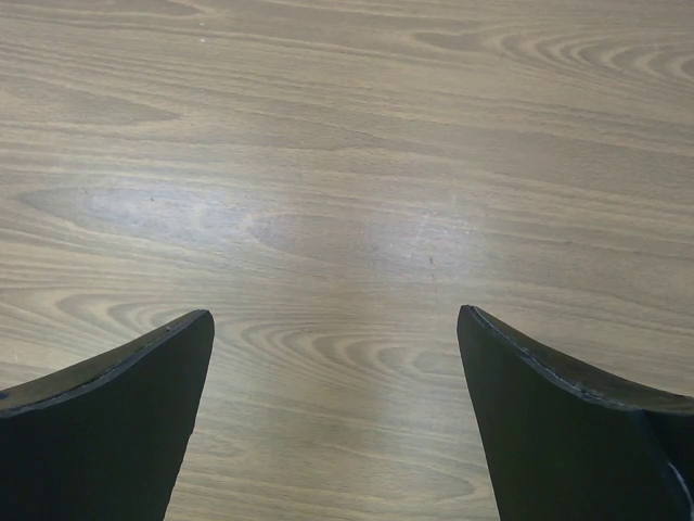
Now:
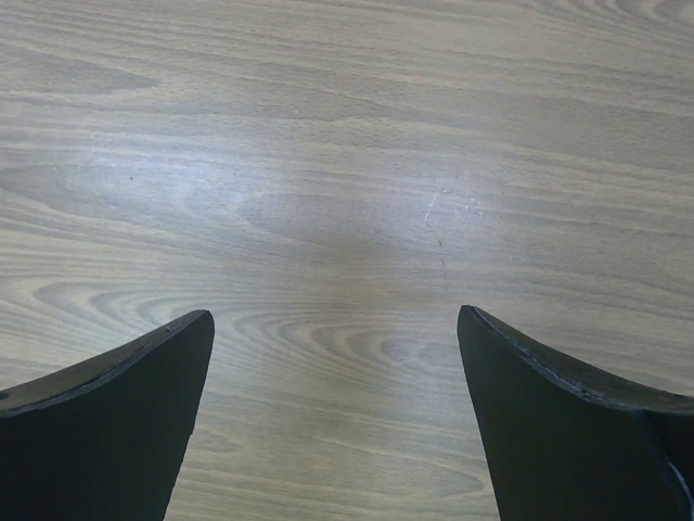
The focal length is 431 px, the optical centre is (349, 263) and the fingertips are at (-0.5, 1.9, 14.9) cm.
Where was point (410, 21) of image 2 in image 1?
[403, 66]
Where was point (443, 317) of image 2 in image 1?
[434, 327]
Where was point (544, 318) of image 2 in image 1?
[527, 328]
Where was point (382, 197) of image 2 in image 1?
[378, 217]
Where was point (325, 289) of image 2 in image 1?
[327, 301]
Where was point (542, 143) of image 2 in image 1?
[520, 172]
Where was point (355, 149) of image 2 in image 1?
[354, 175]
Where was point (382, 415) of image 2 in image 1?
[378, 420]
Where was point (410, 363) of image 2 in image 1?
[404, 370]
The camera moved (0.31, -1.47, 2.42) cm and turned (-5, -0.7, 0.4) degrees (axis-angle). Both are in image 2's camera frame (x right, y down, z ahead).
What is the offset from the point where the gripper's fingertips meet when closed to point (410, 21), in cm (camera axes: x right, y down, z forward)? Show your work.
Same point in image 1: (403, 66)
Lens distortion: small
Corrected for the turn = (403, 66) rotated by (5, 0.7, -0.4) degrees = (409, 18)
Disparity in y = 18 - 21 = -3 px, too small to triangulate
Estimated depth ≈ 24.1 cm
Right of the camera ≈ 3.5 cm
Down from the camera ≈ -13.7 cm
Offset = (right, down, depth) - fingertips = (3.5, -13.7, 24.1) - (-0.5, 1.9, 14.9) = (4.0, -15.6, 9.2) cm
Between the fingers? no
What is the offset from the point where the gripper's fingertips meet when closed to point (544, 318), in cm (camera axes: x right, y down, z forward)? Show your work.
Same point in image 1: (527, 328)
Lens distortion: small
Corrected for the turn = (527, 328) rotated by (5, 0.7, -0.4) degrees = (532, 289)
Disparity in y = 289 - 318 = -29 px
Pixels from centre = 289 - 263 = 26 px
Depth = (focal length · move down - pixels from centre · move ahead) / disparity = (431 · (-1.47) - 26 · 2.42) / (-29) = (-633.57 - 62.92) / (-29) = -696.49 / (-29) = 24.0 cm
Right of the camera = (x - centre x) · depth / focal length = (544 - 349) · 24.0 / 431 = 10.9 cm
Down from the camera = (y - centre y) · depth / focal length = (318 - 263) · 24.0 / 431 = 3.1 cm
Offset = (right, down, depth) - fingertips = (10.9, 3.1, 24.0) - (-0.5, 1.9, 14.9) = (11.4, 1.2, 9.1) cm
Between the fingers? no
